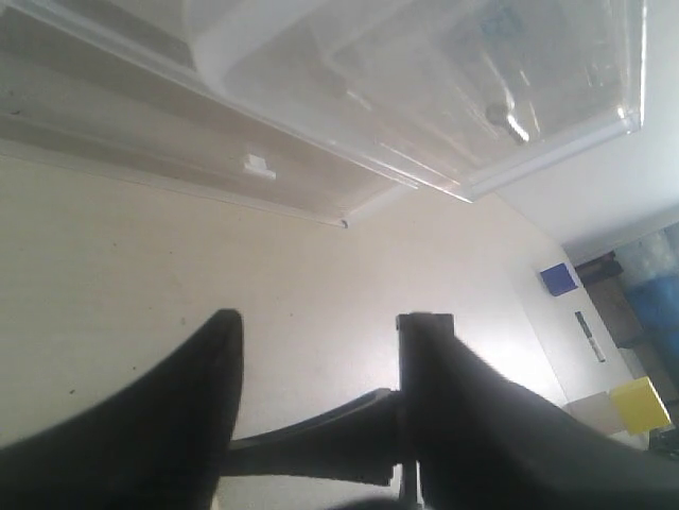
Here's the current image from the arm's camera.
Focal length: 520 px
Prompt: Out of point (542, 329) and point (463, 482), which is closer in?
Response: Point (463, 482).

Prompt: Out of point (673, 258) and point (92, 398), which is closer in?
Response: Point (92, 398).

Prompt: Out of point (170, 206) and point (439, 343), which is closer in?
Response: Point (439, 343).

